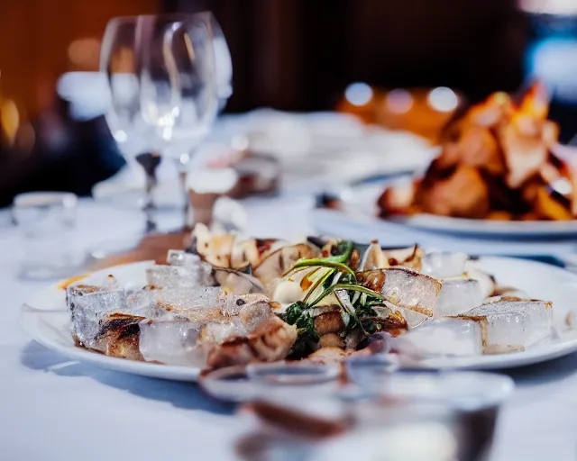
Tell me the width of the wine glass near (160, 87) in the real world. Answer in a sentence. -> I'd say 3.4 inches.
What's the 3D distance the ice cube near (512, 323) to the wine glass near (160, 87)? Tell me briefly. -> approx 17.9 inches
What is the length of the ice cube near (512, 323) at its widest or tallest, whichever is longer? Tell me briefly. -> Roughly 1.8 inches at its longest.
